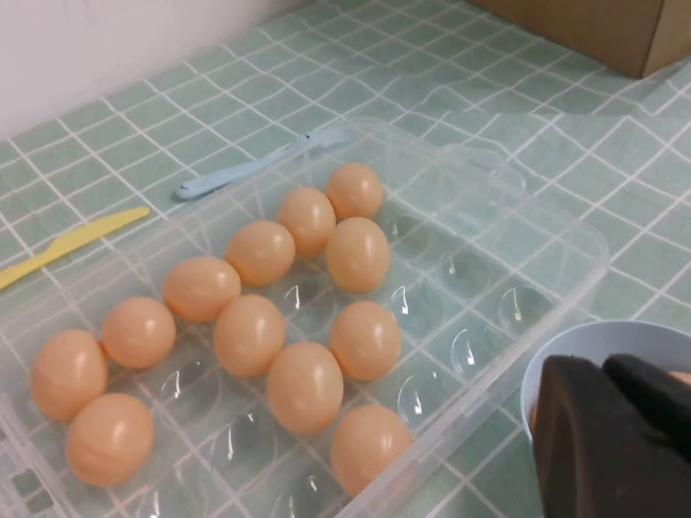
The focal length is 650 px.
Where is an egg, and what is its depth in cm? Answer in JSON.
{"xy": [68, 377], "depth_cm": 37.3}
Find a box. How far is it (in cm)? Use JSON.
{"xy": [637, 37], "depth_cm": 59.2}
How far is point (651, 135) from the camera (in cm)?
54.2
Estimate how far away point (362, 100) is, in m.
0.632
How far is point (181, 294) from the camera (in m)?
0.415
